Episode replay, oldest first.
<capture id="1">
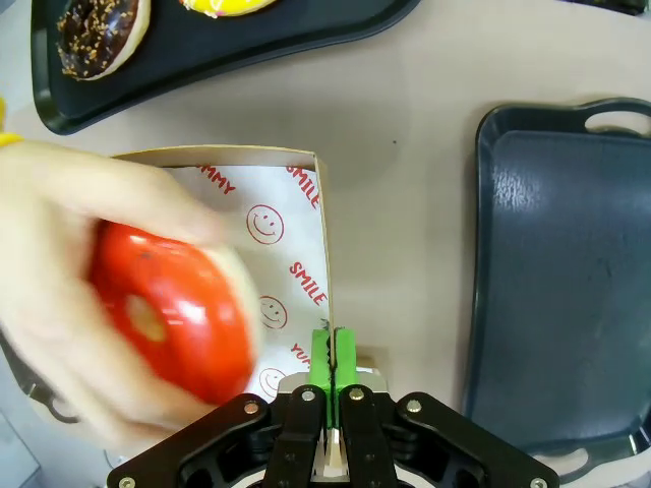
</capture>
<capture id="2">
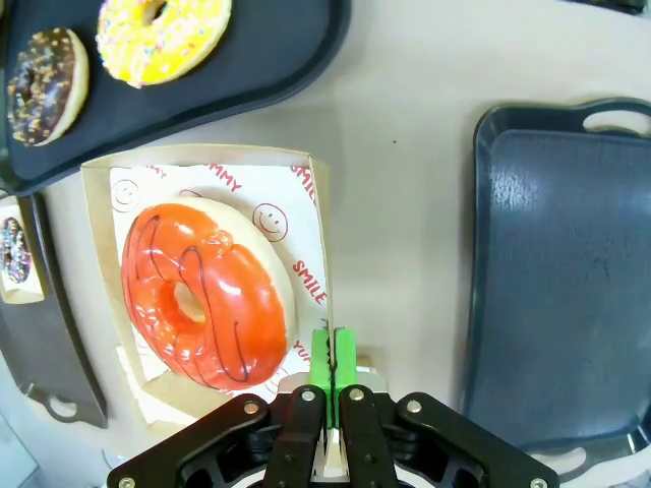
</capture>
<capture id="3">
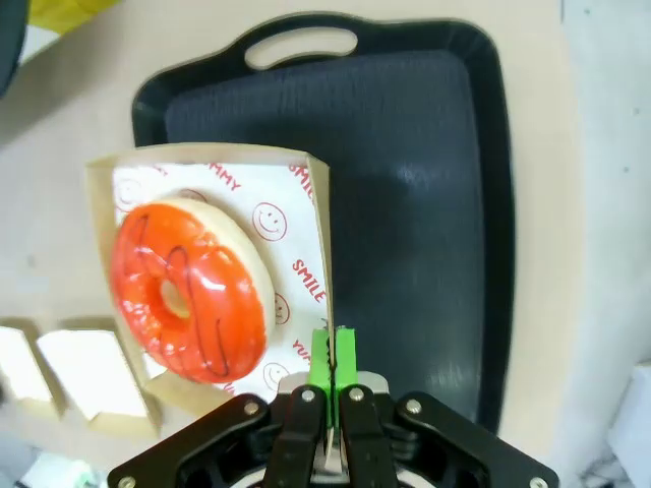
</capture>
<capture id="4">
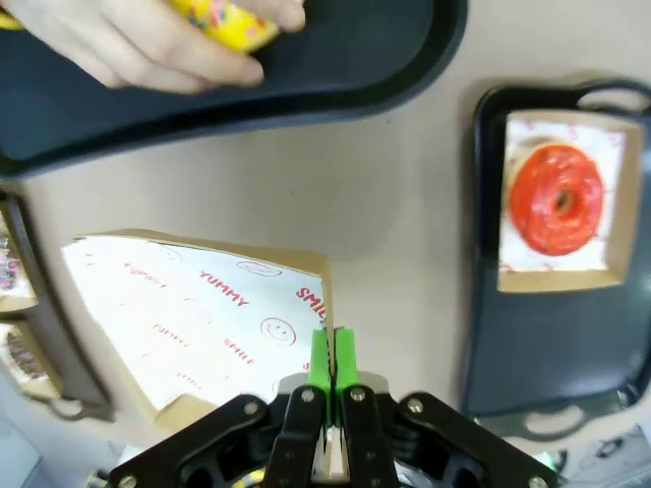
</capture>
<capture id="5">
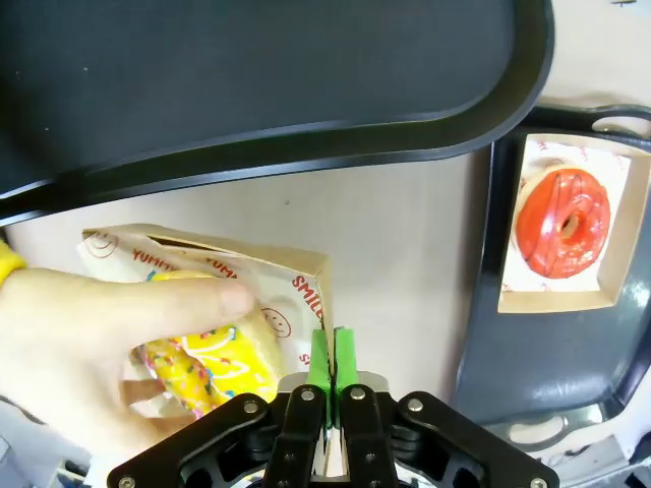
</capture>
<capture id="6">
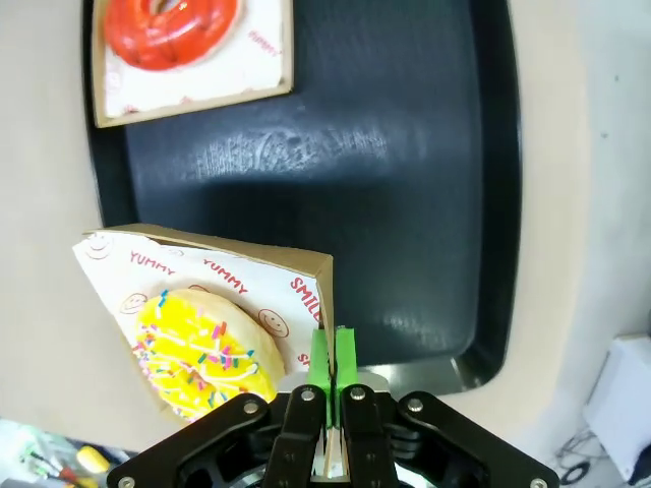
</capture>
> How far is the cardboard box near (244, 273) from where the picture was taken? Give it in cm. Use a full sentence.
Along the camera's viewing axis, the cardboard box near (244, 273) is 14.7 cm out.
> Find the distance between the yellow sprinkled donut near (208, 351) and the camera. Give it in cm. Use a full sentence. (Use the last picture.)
The camera is separated from the yellow sprinkled donut near (208, 351) by 15.2 cm.
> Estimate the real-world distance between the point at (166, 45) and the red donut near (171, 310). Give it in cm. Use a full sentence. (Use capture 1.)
The estimated distance from the red donut near (171, 310) to the point at (166, 45) is 27.8 cm.
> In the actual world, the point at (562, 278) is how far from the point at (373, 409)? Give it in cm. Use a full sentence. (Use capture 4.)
In the real scene, the point at (562, 278) and the point at (373, 409) are separated by 27.4 cm, point to point.
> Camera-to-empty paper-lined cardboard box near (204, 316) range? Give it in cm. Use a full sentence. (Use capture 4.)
The z-distance from the camera to the empty paper-lined cardboard box near (204, 316) is 15.9 cm.
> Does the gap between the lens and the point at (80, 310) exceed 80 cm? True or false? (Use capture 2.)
False.
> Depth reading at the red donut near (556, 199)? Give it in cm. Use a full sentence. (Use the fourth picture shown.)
The red donut near (556, 199) sits 24.6 cm from the camera.
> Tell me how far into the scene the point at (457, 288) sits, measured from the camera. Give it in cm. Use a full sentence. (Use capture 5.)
The image puts the point at (457, 288) at a depth of 31.4 cm.
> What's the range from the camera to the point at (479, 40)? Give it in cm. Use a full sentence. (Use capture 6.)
The camera is separated from the point at (479, 40) by 20.3 cm.
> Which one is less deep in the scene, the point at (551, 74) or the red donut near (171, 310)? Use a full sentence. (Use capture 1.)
Of the point at (551, 74) and the red donut near (171, 310), the one in front from the camera's view is the red donut near (171, 310).
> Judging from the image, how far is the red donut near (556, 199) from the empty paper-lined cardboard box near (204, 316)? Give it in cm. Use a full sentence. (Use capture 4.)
The actual distance between the red donut near (556, 199) and the empty paper-lined cardboard box near (204, 316) is close to 25.9 cm.
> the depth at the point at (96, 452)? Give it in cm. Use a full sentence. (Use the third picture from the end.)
Looking through the camera, the point at (96, 452) is about 218.3 cm away.
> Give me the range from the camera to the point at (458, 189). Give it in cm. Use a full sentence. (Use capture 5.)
Along the camera's viewing axis, the point at (458, 189) is 27.4 cm out.
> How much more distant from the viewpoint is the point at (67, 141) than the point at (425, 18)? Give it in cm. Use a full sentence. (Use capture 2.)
The front-to-back separation from the point at (425, 18) back to the point at (67, 141) is 9.3 cm.
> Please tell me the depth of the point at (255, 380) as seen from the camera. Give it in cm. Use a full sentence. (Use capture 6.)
In camera coordinates, the point at (255, 380) has a depth of 15.1 cm.
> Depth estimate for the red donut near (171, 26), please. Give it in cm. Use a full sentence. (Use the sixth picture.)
The distance between the lens and the red donut near (171, 26) is 17.5 cm.
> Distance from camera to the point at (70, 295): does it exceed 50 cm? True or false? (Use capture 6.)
False.
